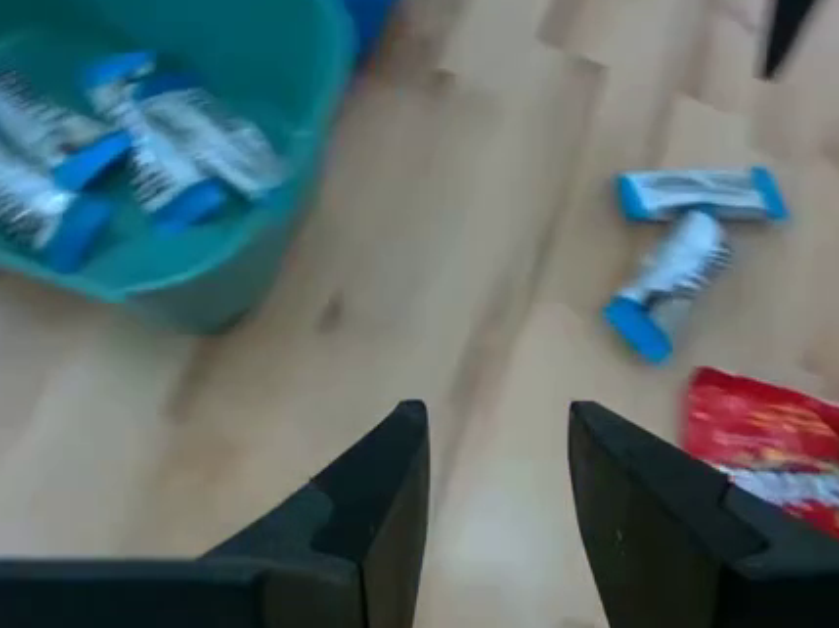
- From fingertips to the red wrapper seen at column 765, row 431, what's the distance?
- 20.7 cm
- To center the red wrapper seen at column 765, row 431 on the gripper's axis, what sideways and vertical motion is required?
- 12.7 cm right; 8.3 cm down
